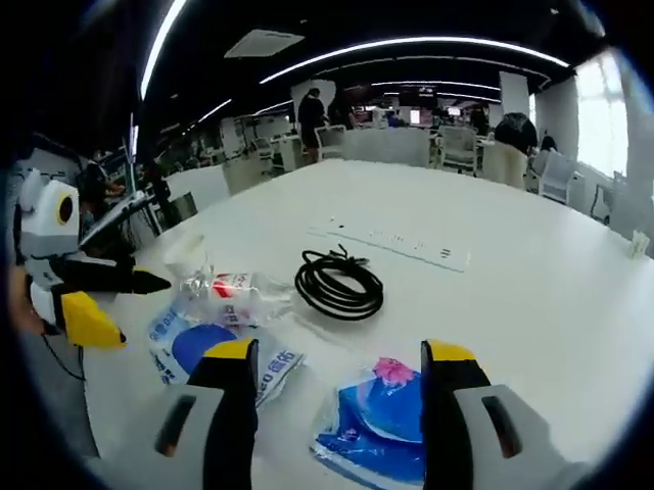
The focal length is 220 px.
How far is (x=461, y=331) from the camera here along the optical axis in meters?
0.196

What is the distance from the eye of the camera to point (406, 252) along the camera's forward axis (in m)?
0.328

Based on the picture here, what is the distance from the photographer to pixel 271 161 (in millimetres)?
4441

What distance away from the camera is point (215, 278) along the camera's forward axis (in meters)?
0.220

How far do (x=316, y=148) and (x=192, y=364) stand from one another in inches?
131.94

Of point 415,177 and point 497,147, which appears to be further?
point 497,147

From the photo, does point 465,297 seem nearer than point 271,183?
Yes

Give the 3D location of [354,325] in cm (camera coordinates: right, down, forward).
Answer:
(1.9, 8.5, 22.6)

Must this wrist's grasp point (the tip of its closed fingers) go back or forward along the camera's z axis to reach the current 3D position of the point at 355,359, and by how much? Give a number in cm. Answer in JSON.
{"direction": "forward", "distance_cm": 6.2}

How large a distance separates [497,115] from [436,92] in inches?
118.26

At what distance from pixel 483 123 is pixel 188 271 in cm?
605.9

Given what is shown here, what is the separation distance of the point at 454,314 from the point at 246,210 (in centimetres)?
55.5

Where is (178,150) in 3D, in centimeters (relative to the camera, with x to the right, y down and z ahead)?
(-384.9, -237.6, 377.5)

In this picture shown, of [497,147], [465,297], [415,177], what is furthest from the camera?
[497,147]

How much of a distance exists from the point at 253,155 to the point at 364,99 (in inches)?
123.04

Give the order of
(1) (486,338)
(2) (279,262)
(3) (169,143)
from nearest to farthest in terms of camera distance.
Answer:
(1) (486,338)
(2) (279,262)
(3) (169,143)

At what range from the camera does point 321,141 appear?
9.045ft

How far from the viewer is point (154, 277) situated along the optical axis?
0.516ft

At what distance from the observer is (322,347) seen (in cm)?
20.5

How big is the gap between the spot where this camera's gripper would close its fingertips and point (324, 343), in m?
0.096

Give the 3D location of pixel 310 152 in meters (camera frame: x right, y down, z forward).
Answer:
(-0.429, -1.538, 3.206)

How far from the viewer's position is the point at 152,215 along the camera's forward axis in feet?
3.935

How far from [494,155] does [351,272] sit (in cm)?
246.3

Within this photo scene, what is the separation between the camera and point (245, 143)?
469.4 centimetres

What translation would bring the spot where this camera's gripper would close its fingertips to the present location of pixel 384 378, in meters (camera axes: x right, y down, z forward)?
(0.030, 0.057, 0.032)

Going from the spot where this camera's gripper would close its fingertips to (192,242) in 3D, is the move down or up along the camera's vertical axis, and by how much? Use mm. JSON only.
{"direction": "up", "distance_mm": 64}

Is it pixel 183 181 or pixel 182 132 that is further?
pixel 182 132
